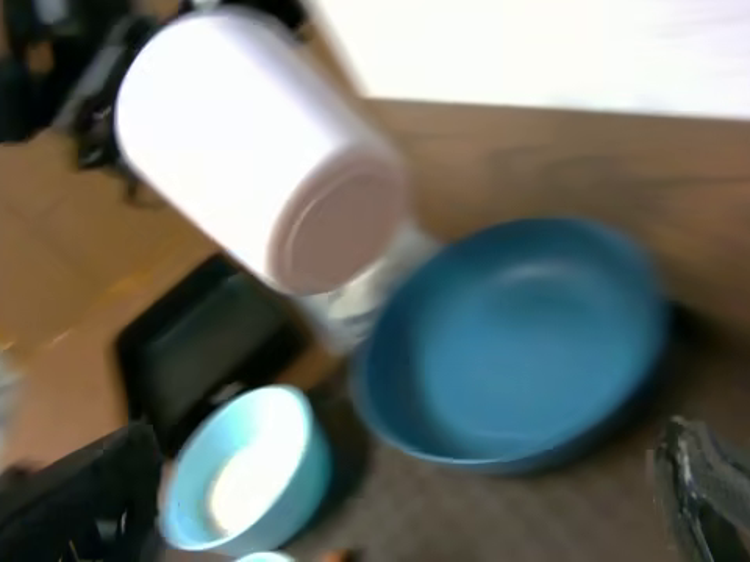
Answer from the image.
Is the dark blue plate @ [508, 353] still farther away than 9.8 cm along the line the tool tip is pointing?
Yes
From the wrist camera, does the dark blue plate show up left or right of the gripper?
Right, I think.
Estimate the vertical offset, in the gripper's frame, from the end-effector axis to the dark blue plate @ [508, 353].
You'd move 12.8 cm down.
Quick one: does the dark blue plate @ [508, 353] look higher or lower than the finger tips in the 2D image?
In the 2D image, the dark blue plate @ [508, 353] appears higher than the finger tips.
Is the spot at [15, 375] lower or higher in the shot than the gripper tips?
In the shot, the spot at [15, 375] appears higher than the gripper tips.
